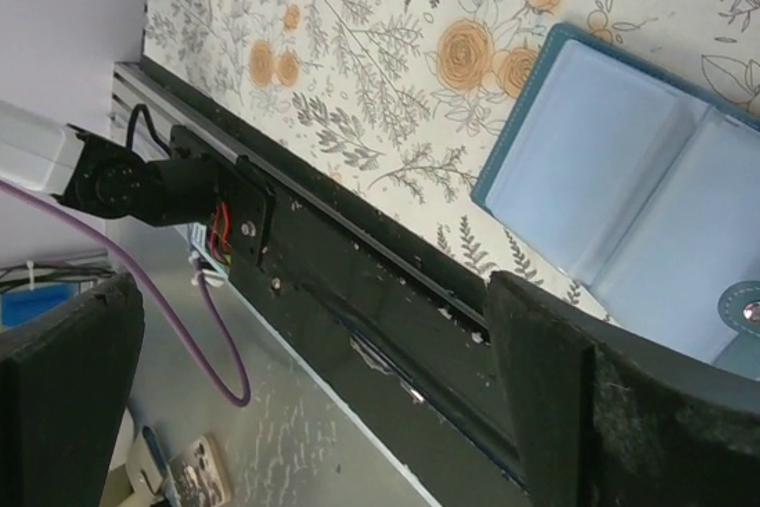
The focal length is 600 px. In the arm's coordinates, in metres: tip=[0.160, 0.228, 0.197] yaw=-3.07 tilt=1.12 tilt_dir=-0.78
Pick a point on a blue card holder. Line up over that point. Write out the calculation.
Blue card holder: at (720, 229)
Spot straight below the gripper: (652, 214)
Error right in the picture ≈ 0.028 m
Error up in the picture ≈ -0.002 m
Picture right, in the arm's axes = (cos(yaw), sin(yaw)) = (cos(-3.07), sin(-3.07)) = (-0.997, -0.072)
Picture up, in the arm's axes = (-sin(yaw), cos(yaw)) = (0.072, -0.997)
Move = error right * picture right + error up * picture up = 0.028 * (-0.997, -0.072) + (-0.002) * (0.072, -0.997) = (-0.028, 0.000) m
New position = tip + move = (0.160, 0.228) + (-0.028, 0.000) = (0.132, 0.228) m
Length of the move = sqrt((-0.028)^2 + 0.000^2) = 0.028 m
Lined up before the move (within 0.02 m)? 0.028 >= 0.02, so no
